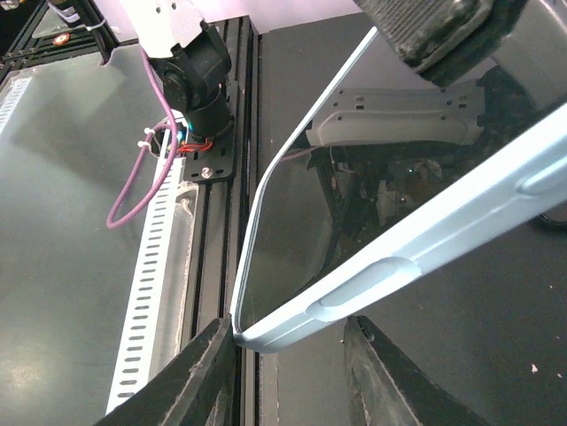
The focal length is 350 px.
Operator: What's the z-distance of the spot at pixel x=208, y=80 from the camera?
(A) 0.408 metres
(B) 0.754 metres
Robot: (A)
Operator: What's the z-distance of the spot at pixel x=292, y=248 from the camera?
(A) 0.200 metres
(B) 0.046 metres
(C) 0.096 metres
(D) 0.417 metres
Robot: (C)
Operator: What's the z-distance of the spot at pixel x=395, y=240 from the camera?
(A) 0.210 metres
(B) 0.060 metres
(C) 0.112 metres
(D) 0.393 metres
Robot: (B)
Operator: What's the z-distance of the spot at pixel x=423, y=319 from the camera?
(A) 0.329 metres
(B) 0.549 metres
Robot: (A)
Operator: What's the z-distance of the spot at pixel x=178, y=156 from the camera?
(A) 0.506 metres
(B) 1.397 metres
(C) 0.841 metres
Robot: (A)
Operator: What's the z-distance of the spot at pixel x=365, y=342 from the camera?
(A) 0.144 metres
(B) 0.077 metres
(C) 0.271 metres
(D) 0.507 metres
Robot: (B)
